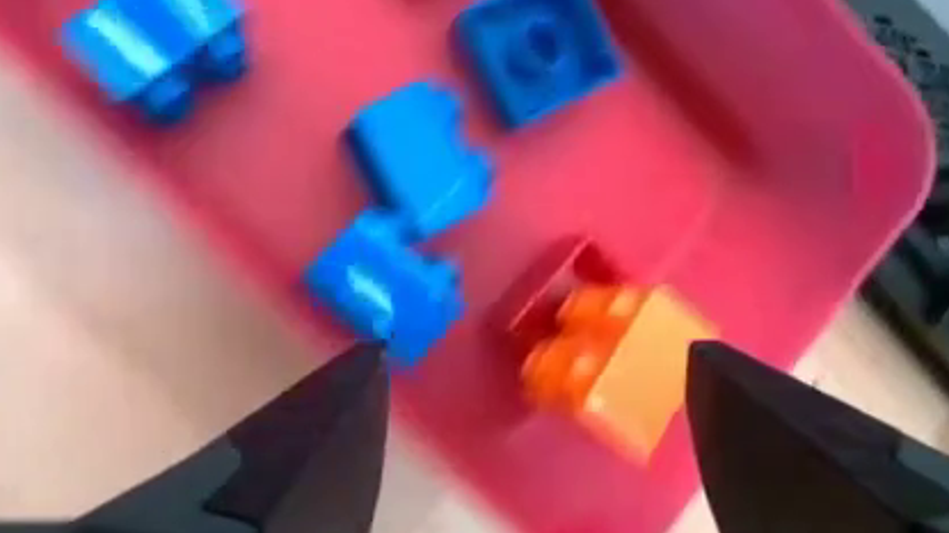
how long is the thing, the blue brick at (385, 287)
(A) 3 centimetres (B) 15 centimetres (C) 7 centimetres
A
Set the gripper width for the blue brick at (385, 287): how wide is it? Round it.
2 centimetres
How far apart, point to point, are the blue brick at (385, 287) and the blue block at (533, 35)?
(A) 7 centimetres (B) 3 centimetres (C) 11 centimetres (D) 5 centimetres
A
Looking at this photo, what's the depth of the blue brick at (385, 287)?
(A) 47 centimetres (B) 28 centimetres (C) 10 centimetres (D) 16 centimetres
D
